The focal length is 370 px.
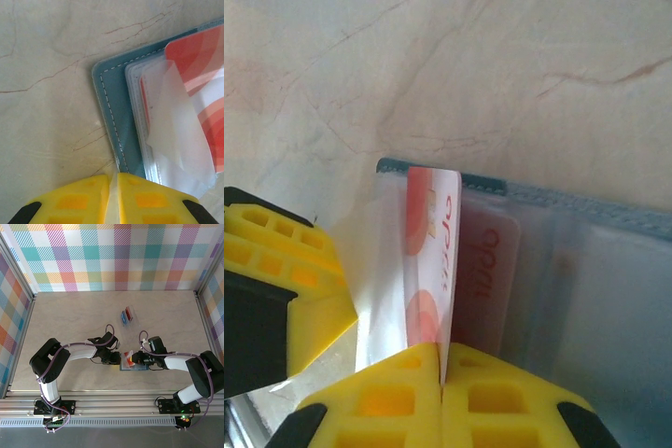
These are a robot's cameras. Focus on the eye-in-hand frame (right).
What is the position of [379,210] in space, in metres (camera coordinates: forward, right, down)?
(0.146, -0.027, -0.005)

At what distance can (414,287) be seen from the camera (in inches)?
4.72

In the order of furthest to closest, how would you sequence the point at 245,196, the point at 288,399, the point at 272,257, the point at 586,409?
the point at 288,399, the point at 245,196, the point at 272,257, the point at 586,409

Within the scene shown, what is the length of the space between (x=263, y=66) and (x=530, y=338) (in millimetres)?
233

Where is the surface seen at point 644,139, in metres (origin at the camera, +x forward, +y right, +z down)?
(0.077, 0.041, -0.018)

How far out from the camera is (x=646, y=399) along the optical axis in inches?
3.13

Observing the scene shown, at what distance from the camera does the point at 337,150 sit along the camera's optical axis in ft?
0.550

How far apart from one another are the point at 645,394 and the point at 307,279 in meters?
0.108

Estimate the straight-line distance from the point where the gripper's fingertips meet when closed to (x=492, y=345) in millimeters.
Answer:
20

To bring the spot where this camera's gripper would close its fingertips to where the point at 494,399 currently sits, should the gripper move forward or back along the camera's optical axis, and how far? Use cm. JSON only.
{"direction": "back", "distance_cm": 2.1}

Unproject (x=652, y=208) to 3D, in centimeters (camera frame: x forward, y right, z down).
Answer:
(7.7, 4.2, -0.3)

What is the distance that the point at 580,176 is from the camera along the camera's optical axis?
88mm

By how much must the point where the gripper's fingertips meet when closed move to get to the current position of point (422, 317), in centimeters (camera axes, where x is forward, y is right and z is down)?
(1.7, -0.6, -0.7)

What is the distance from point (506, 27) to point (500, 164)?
3.7 centimetres

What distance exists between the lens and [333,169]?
0.171 m

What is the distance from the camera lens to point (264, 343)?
0.119 m

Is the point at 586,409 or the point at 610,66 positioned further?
the point at 610,66

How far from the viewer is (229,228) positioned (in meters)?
0.135

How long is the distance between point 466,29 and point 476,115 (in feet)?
0.087

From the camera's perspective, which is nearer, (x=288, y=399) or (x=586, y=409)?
(x=586, y=409)

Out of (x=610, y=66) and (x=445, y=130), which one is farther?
(x=445, y=130)

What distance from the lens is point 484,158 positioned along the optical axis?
0.352ft

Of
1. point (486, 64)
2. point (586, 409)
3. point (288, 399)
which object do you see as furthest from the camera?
point (288, 399)

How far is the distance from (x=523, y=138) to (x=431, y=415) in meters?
0.070

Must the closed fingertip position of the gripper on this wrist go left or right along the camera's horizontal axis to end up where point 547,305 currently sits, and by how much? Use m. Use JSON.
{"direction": "right", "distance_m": 0.027}

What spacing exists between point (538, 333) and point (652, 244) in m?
0.037

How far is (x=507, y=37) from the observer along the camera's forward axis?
3.94 inches
